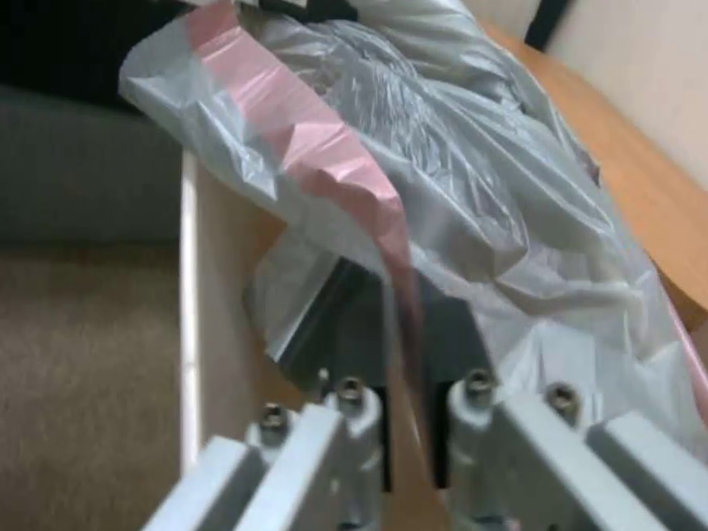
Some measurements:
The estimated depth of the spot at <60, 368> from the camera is 54.0cm.
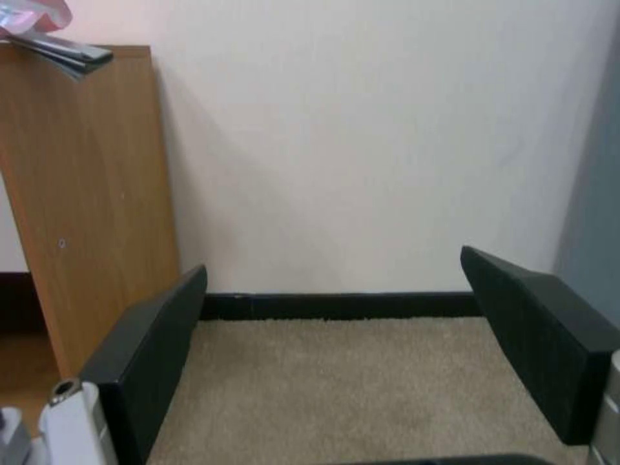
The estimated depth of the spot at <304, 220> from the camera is 68.6cm.
